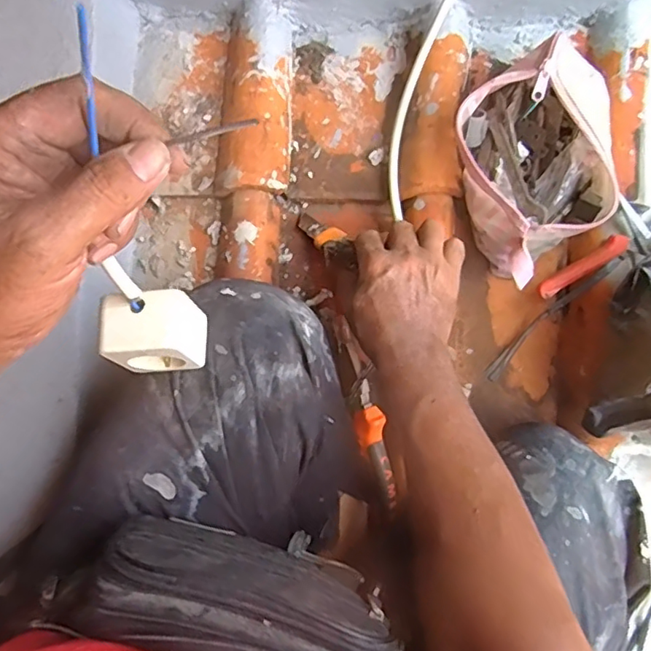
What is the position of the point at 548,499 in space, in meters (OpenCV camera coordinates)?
(0.175, 0.137, 0.432)

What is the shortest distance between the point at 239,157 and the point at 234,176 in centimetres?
1.9

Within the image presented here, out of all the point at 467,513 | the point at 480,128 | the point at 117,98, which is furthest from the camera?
the point at 480,128

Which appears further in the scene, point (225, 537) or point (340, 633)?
point (225, 537)

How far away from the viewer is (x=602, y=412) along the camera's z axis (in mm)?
470

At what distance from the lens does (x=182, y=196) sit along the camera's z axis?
0.586m

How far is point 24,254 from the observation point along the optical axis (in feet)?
0.720

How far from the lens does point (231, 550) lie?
35.8cm

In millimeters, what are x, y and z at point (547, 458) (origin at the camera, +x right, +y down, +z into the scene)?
(185, 111, 458)

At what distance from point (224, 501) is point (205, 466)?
0.029m

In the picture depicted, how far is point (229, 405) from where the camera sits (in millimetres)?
417

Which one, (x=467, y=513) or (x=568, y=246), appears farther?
(x=568, y=246)

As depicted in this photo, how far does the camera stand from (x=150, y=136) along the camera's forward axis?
0.814 feet

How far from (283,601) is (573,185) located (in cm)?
42.5

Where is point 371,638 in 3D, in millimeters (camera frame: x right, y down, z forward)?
(26, 177, 317)

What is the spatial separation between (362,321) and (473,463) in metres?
0.151

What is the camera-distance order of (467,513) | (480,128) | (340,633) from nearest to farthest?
(340,633) → (467,513) → (480,128)

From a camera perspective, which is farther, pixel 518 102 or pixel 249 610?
pixel 518 102

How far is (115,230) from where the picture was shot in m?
0.266

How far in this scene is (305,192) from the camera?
58.0 cm

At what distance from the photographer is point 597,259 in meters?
0.529

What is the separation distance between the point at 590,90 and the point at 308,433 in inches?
15.53

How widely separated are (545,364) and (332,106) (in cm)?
35.0
